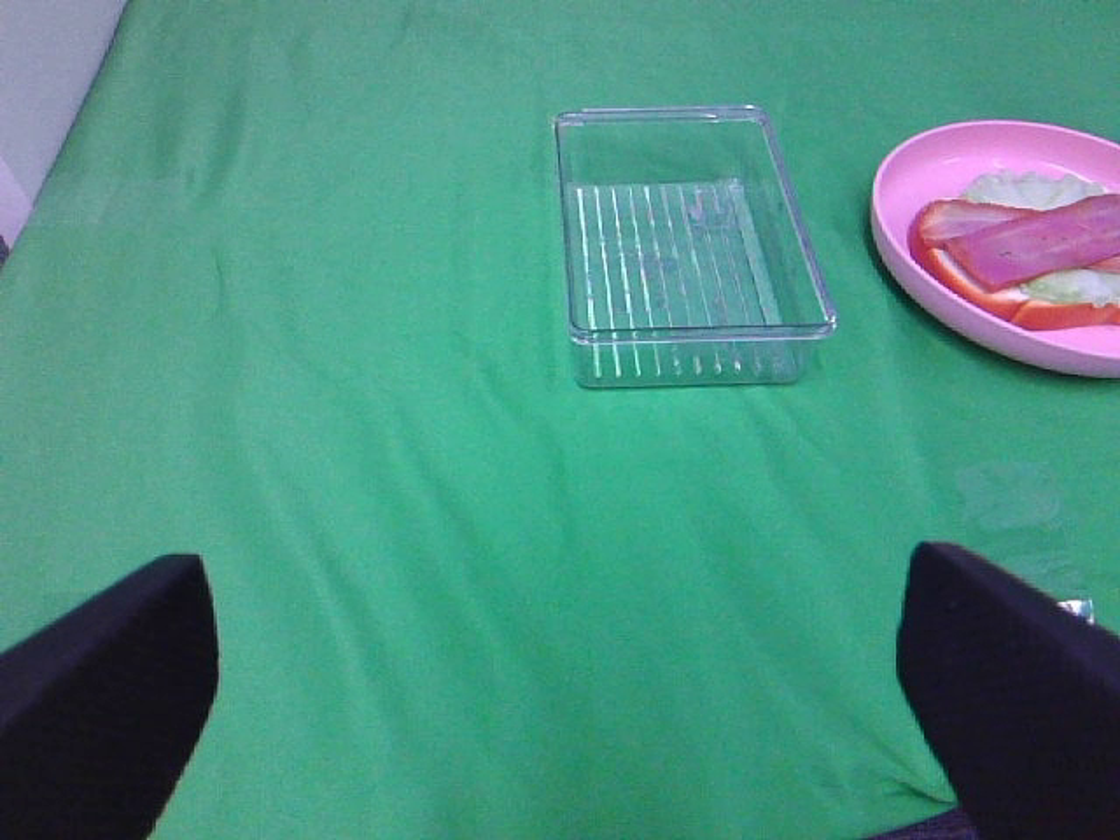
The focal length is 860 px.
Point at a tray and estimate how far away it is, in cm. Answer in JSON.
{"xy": [692, 245], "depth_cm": 53.5}
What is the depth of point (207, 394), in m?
0.45
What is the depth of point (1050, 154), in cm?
56.7
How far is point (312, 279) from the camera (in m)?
0.51
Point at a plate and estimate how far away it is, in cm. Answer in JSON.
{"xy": [902, 263], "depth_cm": 48.9}
